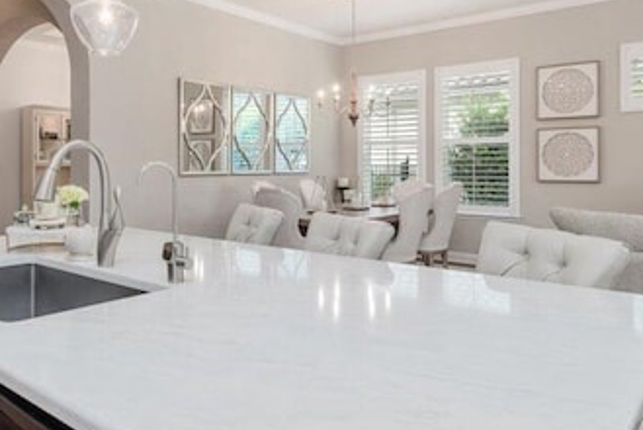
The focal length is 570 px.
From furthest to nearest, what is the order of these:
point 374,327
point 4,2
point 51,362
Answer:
1. point 4,2
2. point 374,327
3. point 51,362

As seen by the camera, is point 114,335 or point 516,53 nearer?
point 114,335

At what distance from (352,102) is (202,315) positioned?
393 centimetres

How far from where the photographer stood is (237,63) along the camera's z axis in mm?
5624

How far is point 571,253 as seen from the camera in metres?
1.93

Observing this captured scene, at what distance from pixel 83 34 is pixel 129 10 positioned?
26 centimetres

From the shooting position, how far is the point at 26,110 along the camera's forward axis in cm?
628

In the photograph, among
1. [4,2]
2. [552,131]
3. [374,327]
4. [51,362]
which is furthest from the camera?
[552,131]

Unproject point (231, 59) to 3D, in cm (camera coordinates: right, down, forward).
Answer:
(-92, -158, 555)

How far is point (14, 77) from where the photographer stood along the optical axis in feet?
20.7

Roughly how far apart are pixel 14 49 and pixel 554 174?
20.4 feet

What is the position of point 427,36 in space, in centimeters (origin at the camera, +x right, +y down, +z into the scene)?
(118, -208, 661)

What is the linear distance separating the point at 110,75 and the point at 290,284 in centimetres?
344

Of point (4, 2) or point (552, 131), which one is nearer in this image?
point (4, 2)

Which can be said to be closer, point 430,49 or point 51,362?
point 51,362

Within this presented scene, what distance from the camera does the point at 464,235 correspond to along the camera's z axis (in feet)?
21.3

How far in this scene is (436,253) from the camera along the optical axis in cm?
536

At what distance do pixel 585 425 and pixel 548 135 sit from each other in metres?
5.66

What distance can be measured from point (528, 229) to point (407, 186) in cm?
398

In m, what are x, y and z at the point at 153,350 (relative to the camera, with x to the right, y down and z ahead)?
(-0.30, 0.24, 0.99)

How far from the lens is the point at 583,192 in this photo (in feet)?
19.5

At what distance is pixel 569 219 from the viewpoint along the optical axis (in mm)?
3006

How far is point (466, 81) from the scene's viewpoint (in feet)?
21.1
